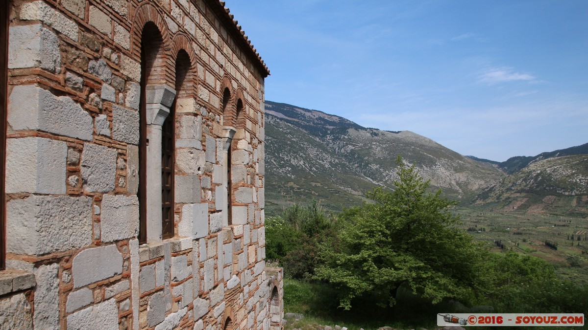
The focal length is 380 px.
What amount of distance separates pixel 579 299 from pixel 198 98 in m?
19.1

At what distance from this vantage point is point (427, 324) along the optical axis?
648 inches

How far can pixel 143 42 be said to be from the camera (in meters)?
4.45

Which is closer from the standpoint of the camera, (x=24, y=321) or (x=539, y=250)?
(x=24, y=321)

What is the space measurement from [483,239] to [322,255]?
3597 centimetres

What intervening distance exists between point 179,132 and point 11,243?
108 inches

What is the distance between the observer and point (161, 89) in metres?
4.38

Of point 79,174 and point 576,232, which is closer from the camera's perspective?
point 79,174

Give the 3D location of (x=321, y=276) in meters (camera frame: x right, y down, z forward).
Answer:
(1.29, 5.31, 17.86)

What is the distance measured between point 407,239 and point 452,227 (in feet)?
7.08

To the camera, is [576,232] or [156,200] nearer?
[156,200]

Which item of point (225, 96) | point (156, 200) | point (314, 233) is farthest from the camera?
point (314, 233)

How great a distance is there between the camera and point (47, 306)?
2.61m

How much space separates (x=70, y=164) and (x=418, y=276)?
15.7 metres

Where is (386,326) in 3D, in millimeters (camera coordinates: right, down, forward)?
(3901, 6830, 15953)

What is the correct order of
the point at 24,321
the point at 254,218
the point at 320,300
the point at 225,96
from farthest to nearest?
the point at 320,300 → the point at 254,218 → the point at 225,96 → the point at 24,321

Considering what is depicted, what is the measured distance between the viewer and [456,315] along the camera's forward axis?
16.4 metres

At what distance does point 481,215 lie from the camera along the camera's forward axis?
7656 cm

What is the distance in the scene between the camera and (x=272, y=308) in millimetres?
10984

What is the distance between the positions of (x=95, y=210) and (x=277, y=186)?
5894 cm

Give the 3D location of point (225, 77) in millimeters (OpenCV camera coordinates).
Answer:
(-1195, -1532, 6559)

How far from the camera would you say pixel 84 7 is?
10.1ft

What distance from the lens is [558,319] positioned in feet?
52.0
